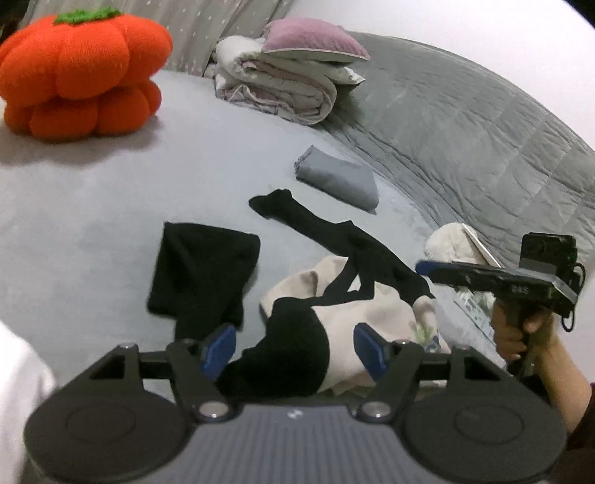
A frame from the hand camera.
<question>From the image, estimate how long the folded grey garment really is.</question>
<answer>About 0.197 m.</answer>
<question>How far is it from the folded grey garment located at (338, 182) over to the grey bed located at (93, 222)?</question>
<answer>About 0.470 m.</answer>
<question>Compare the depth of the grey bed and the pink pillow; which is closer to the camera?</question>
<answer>The grey bed.</answer>
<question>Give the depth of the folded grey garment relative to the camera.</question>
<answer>About 0.569 m.</answer>
